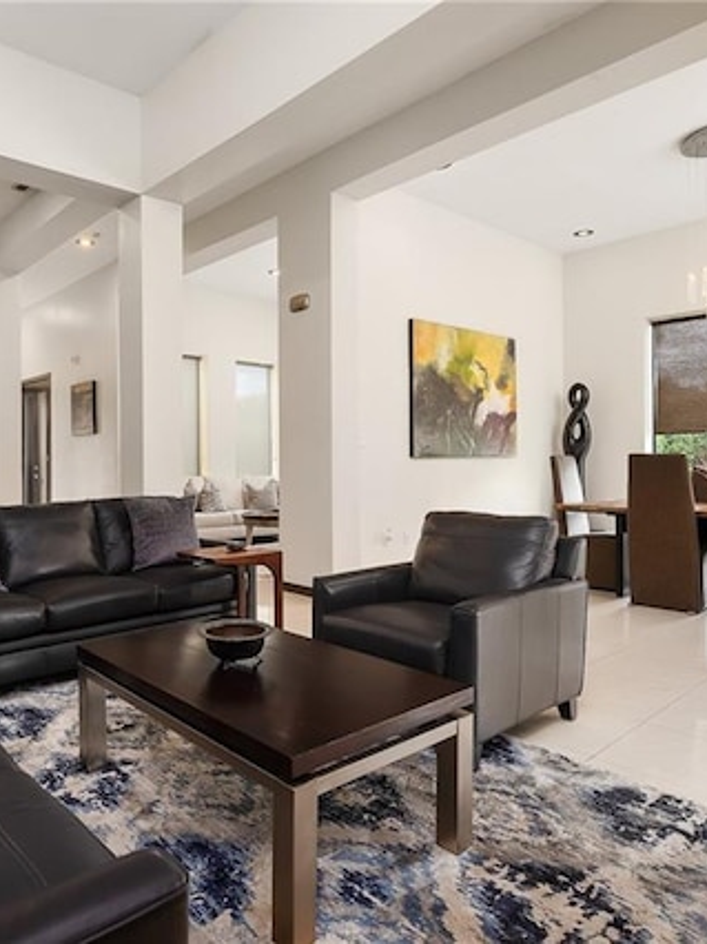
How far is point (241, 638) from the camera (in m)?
2.021
